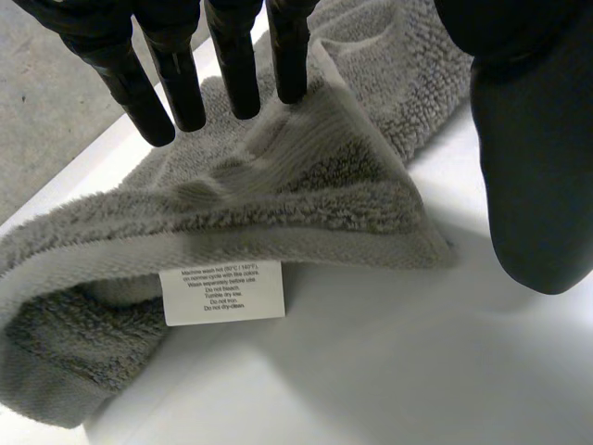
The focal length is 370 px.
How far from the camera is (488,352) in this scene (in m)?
0.186

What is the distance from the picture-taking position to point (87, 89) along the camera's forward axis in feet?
1.805

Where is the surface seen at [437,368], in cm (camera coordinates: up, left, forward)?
(-7.5, -7.4, 19.0)

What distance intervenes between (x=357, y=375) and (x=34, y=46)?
59.7cm

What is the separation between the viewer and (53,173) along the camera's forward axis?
55.6cm

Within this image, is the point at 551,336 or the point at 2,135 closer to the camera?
the point at 551,336

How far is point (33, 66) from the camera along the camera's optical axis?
1.659 ft

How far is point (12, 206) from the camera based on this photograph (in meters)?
0.540

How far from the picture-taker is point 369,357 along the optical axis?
205 millimetres

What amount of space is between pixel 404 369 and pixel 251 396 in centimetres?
9.1

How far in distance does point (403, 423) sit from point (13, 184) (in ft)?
2.003

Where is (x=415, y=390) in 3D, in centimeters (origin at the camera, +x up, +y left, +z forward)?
(-8.6, -6.1, 18.8)

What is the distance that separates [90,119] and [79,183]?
147 millimetres

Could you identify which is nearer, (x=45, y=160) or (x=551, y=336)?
(x=551, y=336)

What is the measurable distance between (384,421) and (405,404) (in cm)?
1.3

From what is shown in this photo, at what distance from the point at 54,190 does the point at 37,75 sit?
0.538 feet

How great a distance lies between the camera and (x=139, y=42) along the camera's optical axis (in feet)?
1.871

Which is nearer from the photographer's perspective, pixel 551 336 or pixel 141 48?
pixel 551 336

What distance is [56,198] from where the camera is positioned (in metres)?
0.484

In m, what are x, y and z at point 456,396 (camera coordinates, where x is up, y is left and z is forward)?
(-0.085, -0.079, 0.180)

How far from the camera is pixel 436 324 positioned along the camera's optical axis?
20.2 cm
